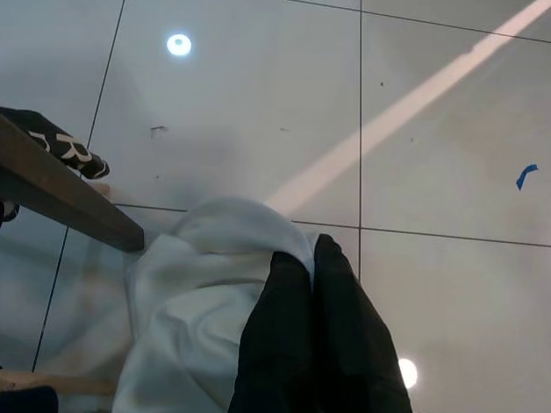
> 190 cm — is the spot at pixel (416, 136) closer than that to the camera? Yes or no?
yes
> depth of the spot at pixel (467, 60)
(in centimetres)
86.9 cm
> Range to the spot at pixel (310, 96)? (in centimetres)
78.9 cm
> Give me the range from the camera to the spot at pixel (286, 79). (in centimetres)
79.3 cm
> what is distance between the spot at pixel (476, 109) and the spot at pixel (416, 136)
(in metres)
0.182 m
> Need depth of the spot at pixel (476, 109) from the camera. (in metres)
0.841 m
